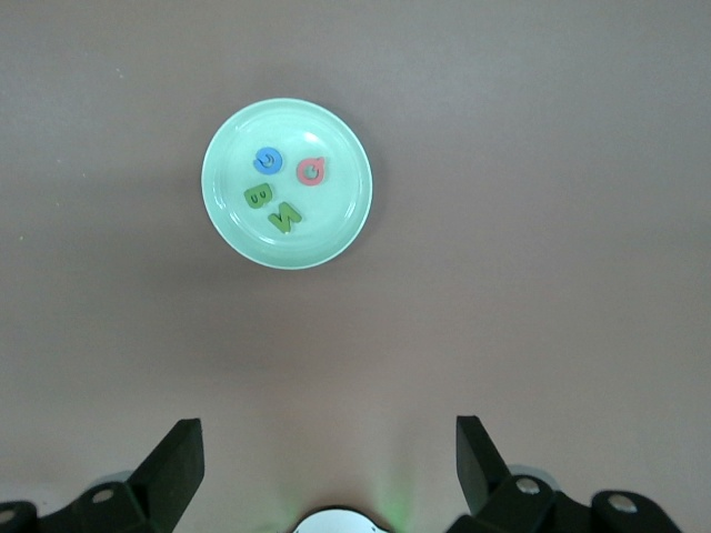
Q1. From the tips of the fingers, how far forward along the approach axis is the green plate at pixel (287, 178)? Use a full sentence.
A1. The approach depth from the fingertips to the green plate at pixel (287, 178) is about 374mm.

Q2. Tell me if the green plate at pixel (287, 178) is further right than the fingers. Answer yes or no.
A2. no

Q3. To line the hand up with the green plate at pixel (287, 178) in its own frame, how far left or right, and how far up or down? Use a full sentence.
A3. In the gripper frame, pointing the fingers straight at the green plate at pixel (287, 178) calls for a shift of 71mm left and 126mm up.

